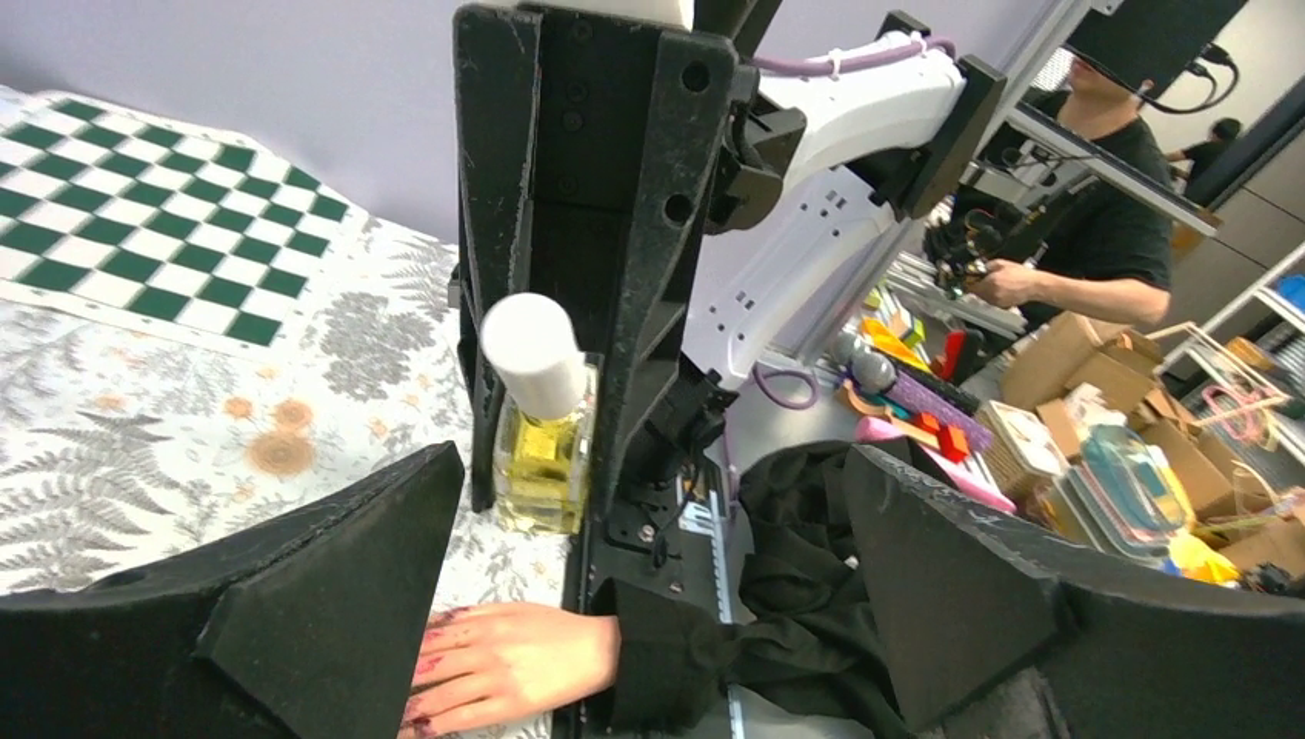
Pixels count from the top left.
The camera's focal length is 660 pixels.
Hey, can you tell me if the white cap at pixel <528, 334> is wider than 3 cm? Return a boolean.
False
Does the bottle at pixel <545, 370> span more than 1 cm in width? Return a boolean.
True
